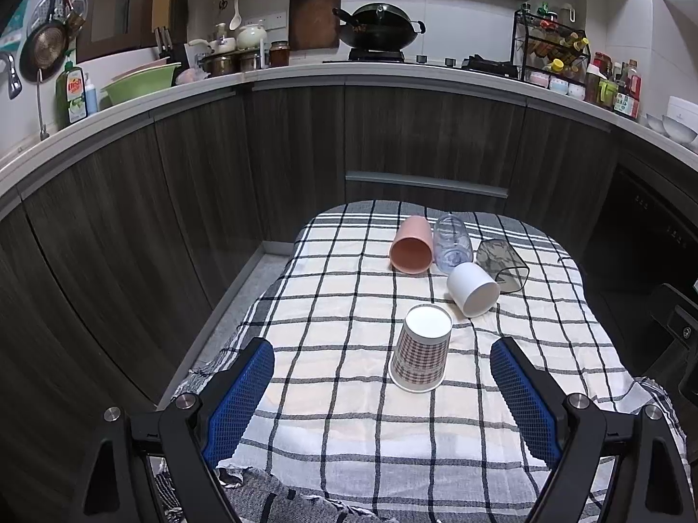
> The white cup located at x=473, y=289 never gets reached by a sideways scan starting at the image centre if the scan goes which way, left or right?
left
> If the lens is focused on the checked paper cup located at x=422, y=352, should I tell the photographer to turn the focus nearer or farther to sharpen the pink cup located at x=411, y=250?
farther
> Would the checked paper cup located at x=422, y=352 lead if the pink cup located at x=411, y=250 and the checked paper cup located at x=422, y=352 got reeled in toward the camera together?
yes
